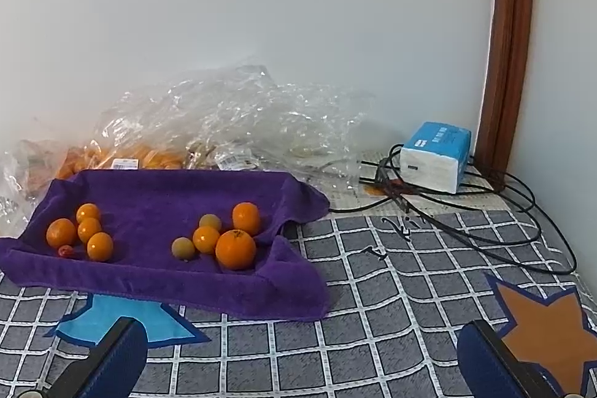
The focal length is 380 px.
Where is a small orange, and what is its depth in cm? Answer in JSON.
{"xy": [235, 246], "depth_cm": 38.0}
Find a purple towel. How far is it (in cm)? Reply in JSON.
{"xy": [146, 208], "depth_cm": 49.1}
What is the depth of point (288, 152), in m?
0.570
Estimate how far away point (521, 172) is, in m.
0.595
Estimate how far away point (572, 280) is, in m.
0.374
